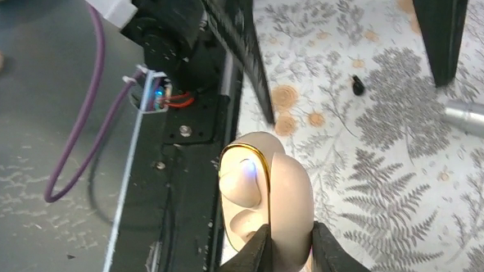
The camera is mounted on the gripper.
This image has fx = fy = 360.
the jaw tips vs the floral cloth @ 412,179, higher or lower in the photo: Lower
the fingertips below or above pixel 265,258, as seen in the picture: Above
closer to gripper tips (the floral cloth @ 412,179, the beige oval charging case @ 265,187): The beige oval charging case
